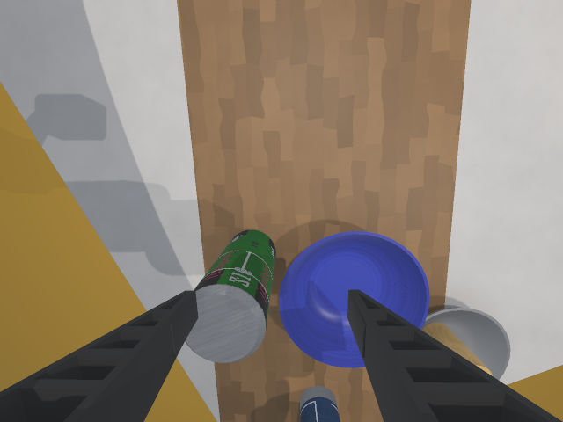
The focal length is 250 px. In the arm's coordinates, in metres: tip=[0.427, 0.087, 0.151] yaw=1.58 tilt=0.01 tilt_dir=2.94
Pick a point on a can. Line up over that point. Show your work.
Can: pixel (235, 300)
Spot straight below the gripper: (280, 228)
Gap right in the picture ≈ -0.022 m
Gap up in the picture ≈ -0.007 m
Picture right, in the arm's axes = (cos(yaw), sin(yaw)) = (cos(1.58), sin(1.58)) = (-0.009, 1.000)
Picture up, in the arm's axes = (-sin(yaw), cos(yaw)) = (-1.000, -0.009)
Move = gap right × picture right + gap up × picture up = -0.022 × (-0.009, 1.000) + (-0.007) × (-1.000, -0.009) = (0.007, -0.022) m
Goal = tip + move = (0.427, 0.087) + (0.007, -0.022) = (0.434, 0.065) m
Length of the move = √(0.007² + (-0.022)²) = 0.023 m
Already lined up (within 0.02 m)? 0.023 ≥ 0.02, so no
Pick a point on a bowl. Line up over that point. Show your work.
Bowl: pixel (330, 282)
Spot straight below the gripper: (280, 228)
Gap right in the picture ≈ 0.054 m
Gap up in the picture ≈ -0.062 m
Picture right, in the arm's axes = (cos(yaw), sin(yaw)) = (cos(1.58), sin(1.58)) = (-0.009, 1.000)
Picture up, in the arm's axes = (-sin(yaw), cos(yaw)) = (-1.000, -0.009)
Move = gap right × picture right + gap up × picture up = 0.054 × (-0.009, 1.000) + (-0.062) × (-1.000, -0.009) = (0.062, 0.055) m
Goal = tip + move = (0.427, 0.087) + (0.062, 0.055) = (0.489, 0.142) m
Length of the move = √(0.062² + 0.055²) = 0.083 m
Already lined up (within 0.02 m)? 0.083 ≥ 0.02, so no
